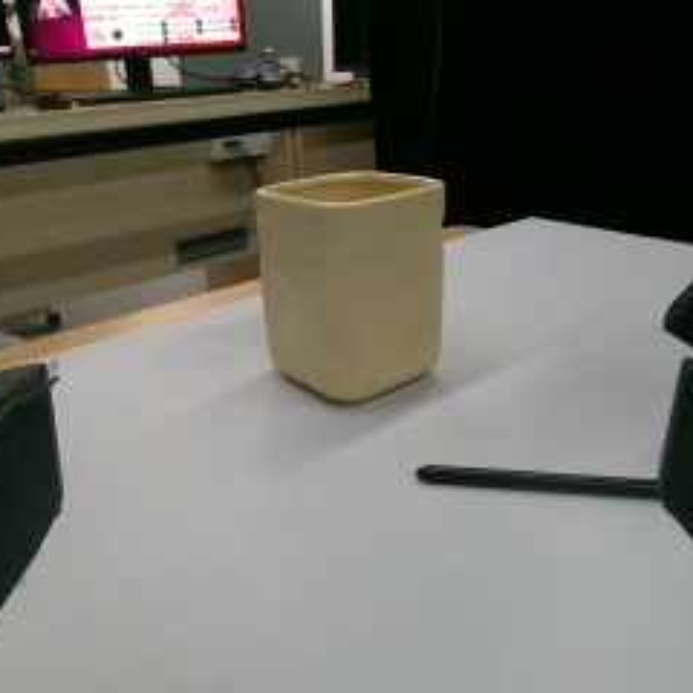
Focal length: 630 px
Question: What's the grasp width for the cup, in cm? Answer in a sentence.
Answer: My estimate is 9.5 cm.

